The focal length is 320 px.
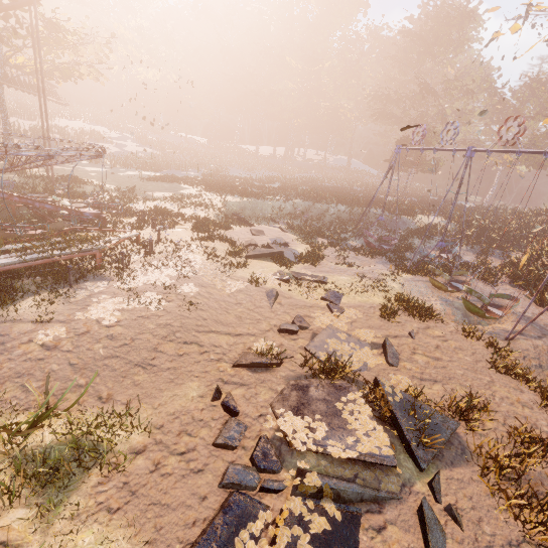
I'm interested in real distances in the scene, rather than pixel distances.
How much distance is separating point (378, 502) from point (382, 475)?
1.58ft

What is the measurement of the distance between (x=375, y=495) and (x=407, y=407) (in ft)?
7.06

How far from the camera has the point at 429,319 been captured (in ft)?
37.7

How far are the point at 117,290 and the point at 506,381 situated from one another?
37.7 feet

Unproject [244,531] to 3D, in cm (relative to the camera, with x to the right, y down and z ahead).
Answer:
(-42, 358, 453)

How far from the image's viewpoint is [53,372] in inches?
259

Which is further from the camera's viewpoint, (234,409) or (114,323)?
(114,323)

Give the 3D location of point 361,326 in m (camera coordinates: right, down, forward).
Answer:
(2.82, 1.72, 10.70)

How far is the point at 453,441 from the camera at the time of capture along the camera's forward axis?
22.0 ft

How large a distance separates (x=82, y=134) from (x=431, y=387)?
167 ft

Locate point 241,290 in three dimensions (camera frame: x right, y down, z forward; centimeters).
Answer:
(-126, 62, 1212)

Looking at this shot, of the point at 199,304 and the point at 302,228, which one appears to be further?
the point at 302,228

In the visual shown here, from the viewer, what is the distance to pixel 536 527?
16.9ft

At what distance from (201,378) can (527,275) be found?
1782cm

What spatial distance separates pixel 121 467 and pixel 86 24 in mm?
38142

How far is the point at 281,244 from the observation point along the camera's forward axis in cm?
1824

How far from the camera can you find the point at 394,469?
5.84 m

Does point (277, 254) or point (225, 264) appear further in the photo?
point (277, 254)

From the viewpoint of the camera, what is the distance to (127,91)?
5851cm

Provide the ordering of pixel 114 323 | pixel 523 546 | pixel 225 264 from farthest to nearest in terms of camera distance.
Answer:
pixel 225 264 → pixel 114 323 → pixel 523 546

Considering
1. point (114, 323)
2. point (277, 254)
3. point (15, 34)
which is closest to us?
point (114, 323)

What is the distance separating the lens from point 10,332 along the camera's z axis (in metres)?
7.44

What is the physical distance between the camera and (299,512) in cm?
476
